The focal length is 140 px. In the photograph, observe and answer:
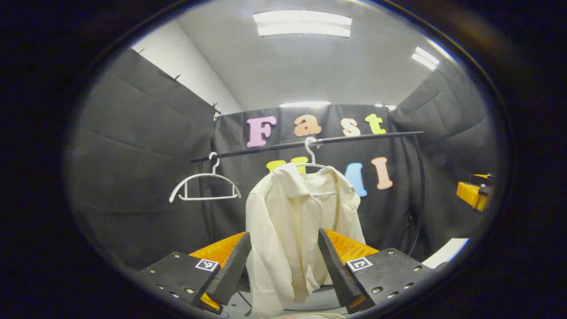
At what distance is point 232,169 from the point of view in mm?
1112

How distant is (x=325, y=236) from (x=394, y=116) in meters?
1.493

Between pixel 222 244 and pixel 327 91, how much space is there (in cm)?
298.9

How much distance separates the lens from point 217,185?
1.006m

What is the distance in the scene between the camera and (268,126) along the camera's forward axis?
4.159ft

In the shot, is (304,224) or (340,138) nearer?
(304,224)

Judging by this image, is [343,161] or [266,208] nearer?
[266,208]

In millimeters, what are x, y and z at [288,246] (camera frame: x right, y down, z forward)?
(15, 250, 306)

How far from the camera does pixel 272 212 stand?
0.331m

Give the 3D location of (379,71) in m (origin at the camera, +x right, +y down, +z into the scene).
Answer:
(1.592, -1.681, 1.443)

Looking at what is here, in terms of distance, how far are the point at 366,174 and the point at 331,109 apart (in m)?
0.749

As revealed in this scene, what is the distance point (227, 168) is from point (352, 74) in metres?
2.511

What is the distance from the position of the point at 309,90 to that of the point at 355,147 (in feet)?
6.859

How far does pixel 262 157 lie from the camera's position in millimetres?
1137

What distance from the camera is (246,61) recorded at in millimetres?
1908

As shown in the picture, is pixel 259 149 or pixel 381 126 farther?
pixel 381 126

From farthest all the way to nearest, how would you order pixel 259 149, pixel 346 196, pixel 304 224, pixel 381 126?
pixel 381 126
pixel 259 149
pixel 346 196
pixel 304 224

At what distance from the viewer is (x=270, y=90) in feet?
8.715

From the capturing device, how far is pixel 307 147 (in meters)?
0.437

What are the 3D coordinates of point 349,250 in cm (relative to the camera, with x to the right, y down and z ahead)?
(5.8, 8.8, 8.9)

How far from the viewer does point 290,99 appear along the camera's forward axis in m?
2.857

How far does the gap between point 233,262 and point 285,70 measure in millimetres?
2814

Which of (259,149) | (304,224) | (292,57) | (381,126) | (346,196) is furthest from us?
(292,57)
